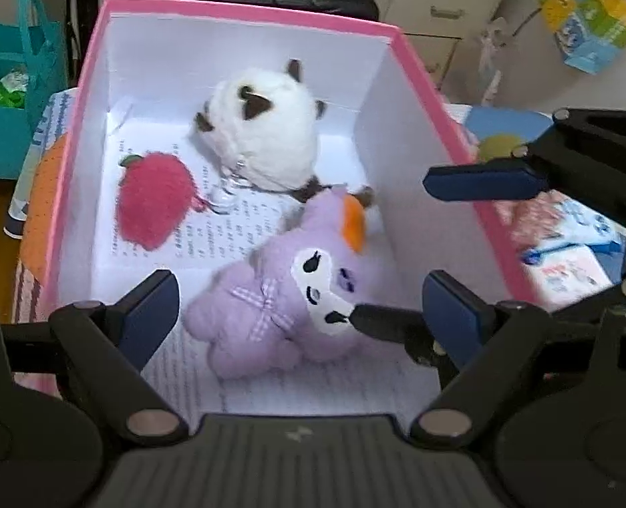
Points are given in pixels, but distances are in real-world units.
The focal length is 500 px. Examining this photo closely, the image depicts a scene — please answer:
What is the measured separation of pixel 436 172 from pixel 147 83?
8.48 inches

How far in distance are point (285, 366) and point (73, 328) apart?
18.5 centimetres

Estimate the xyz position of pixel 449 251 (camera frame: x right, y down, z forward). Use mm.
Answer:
(77, 0, 277)

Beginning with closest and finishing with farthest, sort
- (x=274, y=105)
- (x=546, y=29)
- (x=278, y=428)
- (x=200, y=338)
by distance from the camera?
(x=278, y=428), (x=200, y=338), (x=274, y=105), (x=546, y=29)

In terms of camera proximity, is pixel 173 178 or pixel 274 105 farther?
pixel 274 105

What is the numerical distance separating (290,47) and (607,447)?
310mm

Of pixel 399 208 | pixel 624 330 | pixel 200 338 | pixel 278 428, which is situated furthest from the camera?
pixel 399 208

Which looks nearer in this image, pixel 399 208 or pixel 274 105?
pixel 274 105

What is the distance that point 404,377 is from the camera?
290 millimetres

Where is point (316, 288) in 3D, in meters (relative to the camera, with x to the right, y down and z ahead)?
(0.002, 0.018, 0.260)

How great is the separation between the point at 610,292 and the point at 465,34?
1.304m

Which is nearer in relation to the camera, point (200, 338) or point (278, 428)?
point (278, 428)

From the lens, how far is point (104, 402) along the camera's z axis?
69 mm

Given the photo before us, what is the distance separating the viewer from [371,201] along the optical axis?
358mm

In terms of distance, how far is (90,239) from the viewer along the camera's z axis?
263 mm

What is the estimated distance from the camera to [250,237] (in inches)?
12.67

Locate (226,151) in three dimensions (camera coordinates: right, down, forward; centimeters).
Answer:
(-5.5, -6.5, 31.2)

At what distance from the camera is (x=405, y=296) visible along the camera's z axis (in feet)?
1.055

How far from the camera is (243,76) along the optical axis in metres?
0.304

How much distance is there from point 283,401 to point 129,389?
201mm

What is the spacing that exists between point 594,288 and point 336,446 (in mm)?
359

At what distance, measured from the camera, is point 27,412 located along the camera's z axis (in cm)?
6.0

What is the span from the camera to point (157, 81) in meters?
0.318
